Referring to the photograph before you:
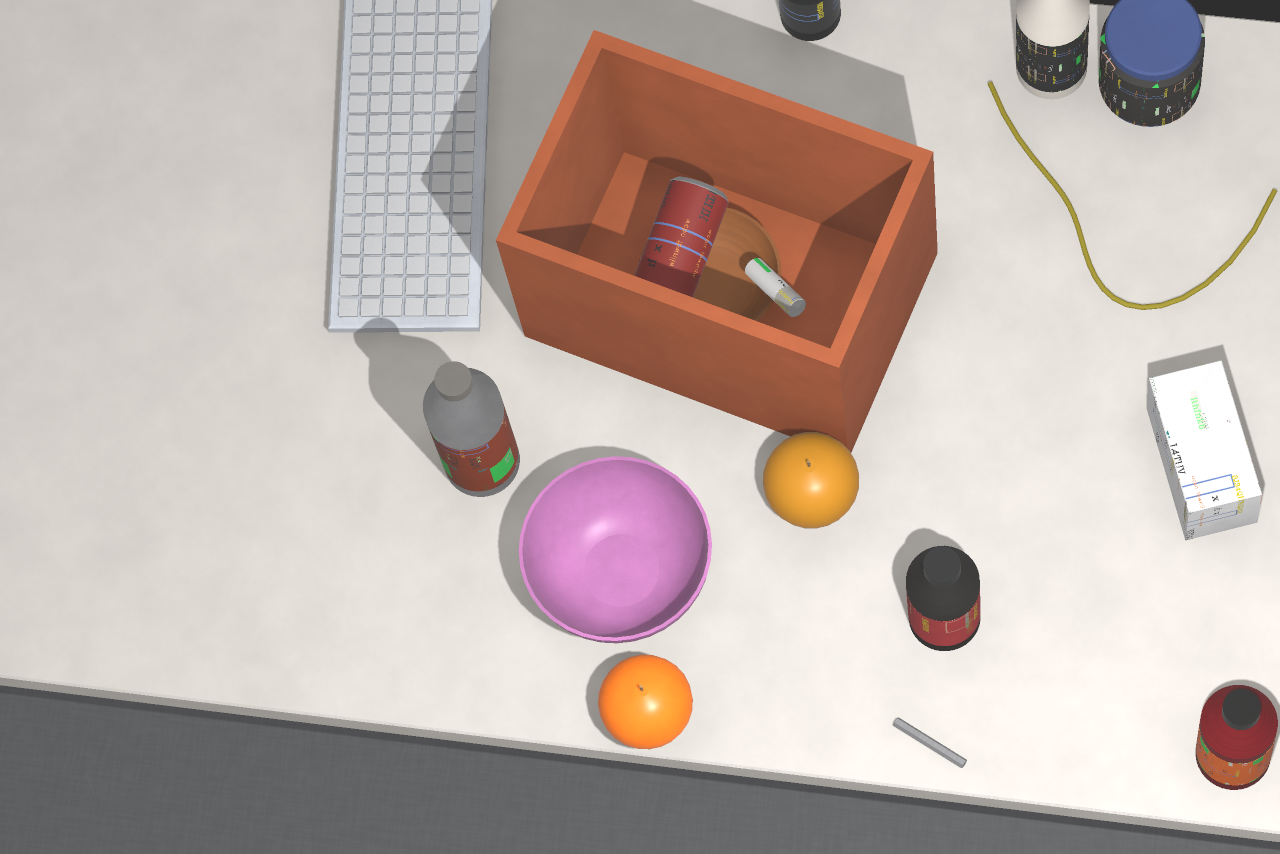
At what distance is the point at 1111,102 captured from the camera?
12.073ft

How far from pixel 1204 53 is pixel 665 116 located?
1.587ft

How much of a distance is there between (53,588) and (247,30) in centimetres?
53.4

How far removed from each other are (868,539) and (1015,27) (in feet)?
1.590

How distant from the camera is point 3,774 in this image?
4215mm

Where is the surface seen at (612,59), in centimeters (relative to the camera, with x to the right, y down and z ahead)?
(-2.3, -30.3, 353.3)

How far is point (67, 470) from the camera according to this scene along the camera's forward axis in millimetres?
3670

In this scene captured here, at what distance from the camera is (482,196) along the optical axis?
146.04 inches

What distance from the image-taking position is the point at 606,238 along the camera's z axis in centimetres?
369.7

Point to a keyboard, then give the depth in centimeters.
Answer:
[411, 166], 372.0 centimeters

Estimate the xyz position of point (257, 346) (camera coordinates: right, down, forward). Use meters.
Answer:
(-0.329, -0.069, 3.694)

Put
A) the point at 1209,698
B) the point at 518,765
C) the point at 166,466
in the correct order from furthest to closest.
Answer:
the point at 518,765, the point at 166,466, the point at 1209,698

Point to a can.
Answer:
(682,235)

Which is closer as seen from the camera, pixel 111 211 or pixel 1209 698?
pixel 1209 698

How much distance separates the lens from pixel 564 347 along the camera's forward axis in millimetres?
3659

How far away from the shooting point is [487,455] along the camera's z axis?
354.3 centimetres

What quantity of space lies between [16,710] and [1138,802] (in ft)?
4.138

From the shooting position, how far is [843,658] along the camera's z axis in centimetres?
355.8
